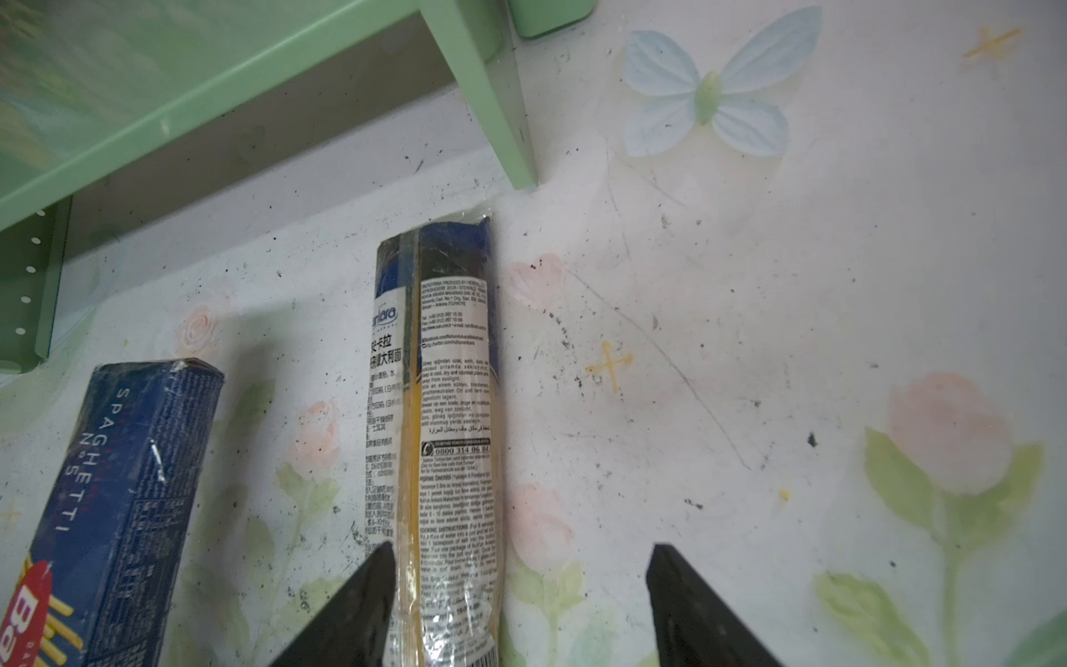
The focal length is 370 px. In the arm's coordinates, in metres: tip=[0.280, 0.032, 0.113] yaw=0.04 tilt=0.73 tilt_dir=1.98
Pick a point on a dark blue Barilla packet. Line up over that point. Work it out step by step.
Dark blue Barilla packet: at (115, 508)
Where the gripper would land: (587, 497)
Gap right in the image ≈ -0.229 m
Gap up in the image ≈ -0.007 m
Image right, in the arm's axes = (cos(yaw), sin(yaw)) = (cos(0.04), sin(0.04)) = (0.999, 0.040)
Image up, in the arm's axes = (-sin(yaw), cos(yaw)) = (-0.040, 0.999)
Move = gap right × image right + gap up × image up = -0.229 × (0.999, 0.040) + (-0.007) × (-0.040, 0.999) = (-0.228, -0.016) m
Goal = tip + move = (0.280, 0.032) + (-0.228, -0.016) = (0.052, 0.016) m
Length of the move = √((-0.228)² + (-0.016)²) = 0.229 m
Lined up to begin with (within 0.02 m)? 0.229 ≥ 0.02, so no
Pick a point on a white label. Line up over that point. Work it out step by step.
White label: at (444, 433)
Where the gripper would land: (587, 497)
Gap right in the image ≈ -0.065 m
Gap up in the image ≈ 0.030 m
Image right, in the arm's axes = (cos(yaw), sin(yaw)) = (cos(0.04), sin(0.04)) = (0.999, 0.040)
Image up, in the arm's axes = (-sin(yaw), cos(yaw)) = (-0.040, 0.999)
Move = gap right × image right + gap up × image up = -0.065 × (0.999, 0.040) + 0.030 × (-0.040, 0.999) = (-0.066, 0.027) m
Goal = tip + move = (0.280, 0.032) + (-0.066, 0.027) = (0.214, 0.059) m
Length of the move = √((-0.066)² + 0.027²) = 0.071 m
Lined up to begin with (within 0.02 m)? 0.071 ≥ 0.02, so no
